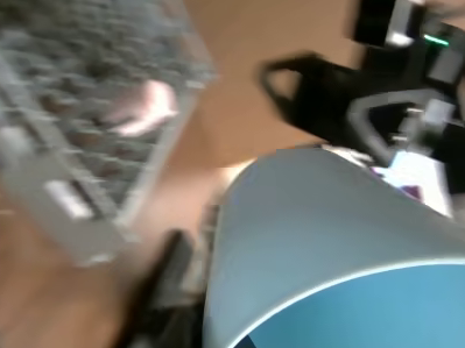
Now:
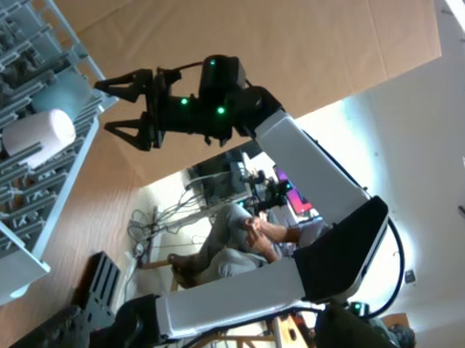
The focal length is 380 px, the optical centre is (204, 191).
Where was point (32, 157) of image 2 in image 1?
[128, 126]
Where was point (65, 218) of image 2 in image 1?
[151, 190]
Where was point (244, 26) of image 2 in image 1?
hidden
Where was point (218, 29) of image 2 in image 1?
[329, 7]
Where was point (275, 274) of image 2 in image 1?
moved
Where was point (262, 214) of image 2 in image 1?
hidden
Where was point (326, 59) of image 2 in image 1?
hidden
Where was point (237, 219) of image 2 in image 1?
hidden
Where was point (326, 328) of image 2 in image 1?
on the gripper
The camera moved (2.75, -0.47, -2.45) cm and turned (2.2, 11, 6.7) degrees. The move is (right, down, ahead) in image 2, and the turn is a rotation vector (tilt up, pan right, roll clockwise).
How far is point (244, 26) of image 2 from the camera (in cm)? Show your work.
Same point in image 1: hidden, so can't triangulate
Depth by eye ≈ 80.4 cm
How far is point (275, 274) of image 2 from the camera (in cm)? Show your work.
Same point in image 1: it moved, so can't triangulate
Depth by eye ≈ 46.1 cm
